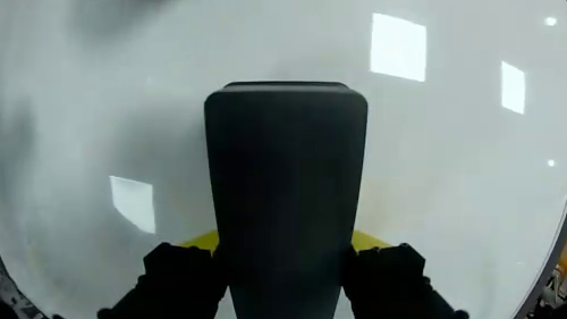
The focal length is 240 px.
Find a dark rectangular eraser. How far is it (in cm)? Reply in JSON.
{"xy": [284, 140], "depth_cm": 7.0}
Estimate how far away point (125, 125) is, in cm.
11.5
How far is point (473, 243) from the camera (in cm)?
12.1
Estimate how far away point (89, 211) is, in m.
0.124
